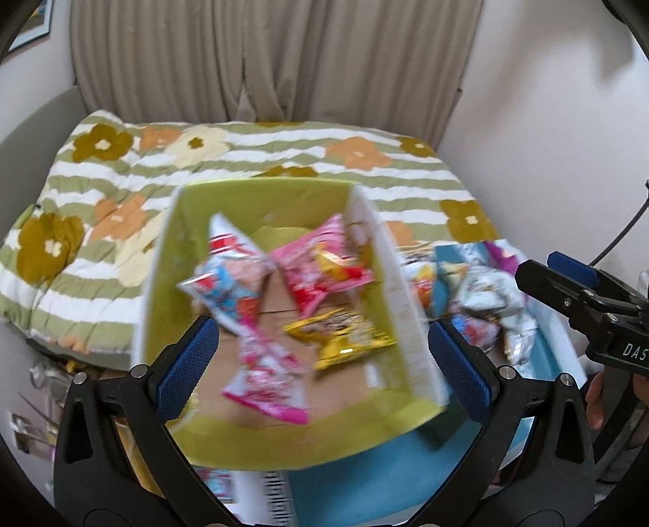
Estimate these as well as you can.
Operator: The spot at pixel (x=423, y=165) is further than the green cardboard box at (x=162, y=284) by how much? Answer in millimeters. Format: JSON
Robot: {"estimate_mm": 850}
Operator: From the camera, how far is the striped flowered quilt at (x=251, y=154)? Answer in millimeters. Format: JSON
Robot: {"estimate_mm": 908}
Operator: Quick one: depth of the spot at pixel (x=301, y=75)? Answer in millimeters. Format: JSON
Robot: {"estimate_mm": 1027}
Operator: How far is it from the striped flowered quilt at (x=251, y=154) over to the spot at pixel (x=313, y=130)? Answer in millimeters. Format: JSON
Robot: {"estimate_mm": 326}
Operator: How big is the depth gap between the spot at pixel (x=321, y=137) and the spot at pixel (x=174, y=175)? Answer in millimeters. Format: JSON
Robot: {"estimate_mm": 285}
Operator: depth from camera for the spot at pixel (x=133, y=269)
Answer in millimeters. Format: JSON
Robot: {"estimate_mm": 501}
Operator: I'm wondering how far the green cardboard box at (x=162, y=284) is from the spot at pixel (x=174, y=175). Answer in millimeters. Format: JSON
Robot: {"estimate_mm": 721}
